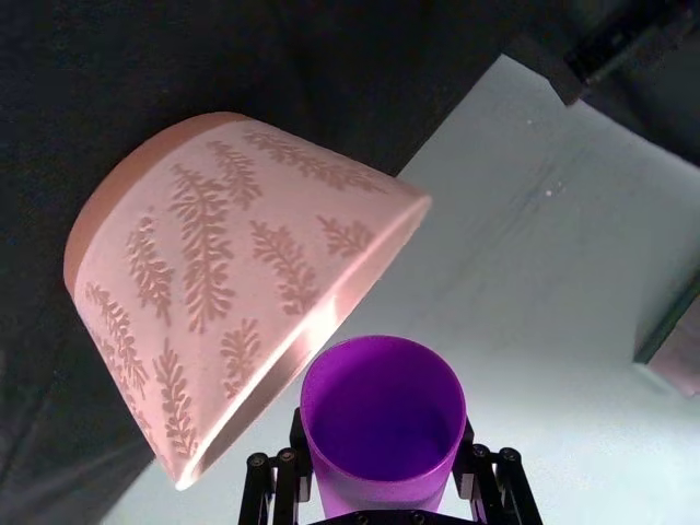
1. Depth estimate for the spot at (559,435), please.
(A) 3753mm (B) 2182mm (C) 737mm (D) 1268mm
C
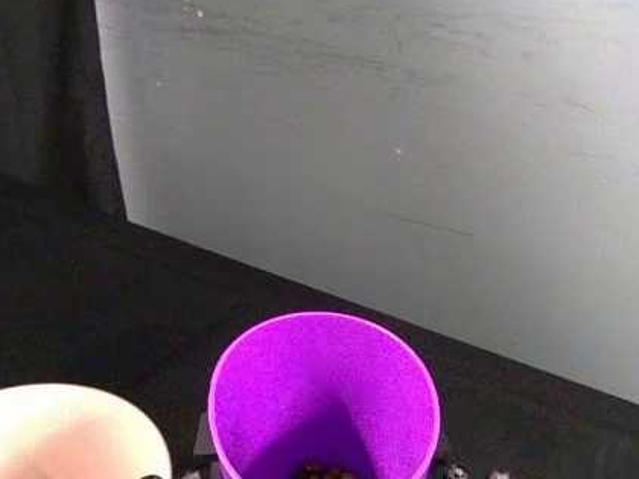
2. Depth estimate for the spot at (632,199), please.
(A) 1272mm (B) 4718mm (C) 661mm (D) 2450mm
C
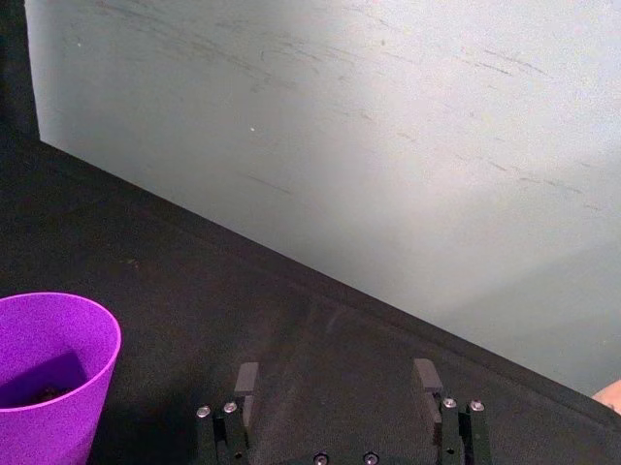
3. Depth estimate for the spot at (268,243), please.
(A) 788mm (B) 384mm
A
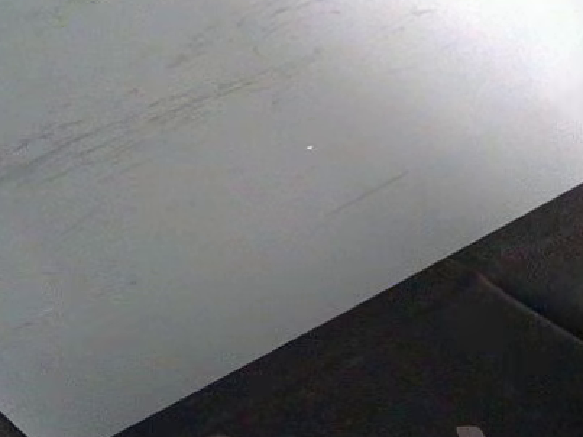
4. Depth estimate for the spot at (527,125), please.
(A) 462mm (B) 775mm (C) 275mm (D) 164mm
B
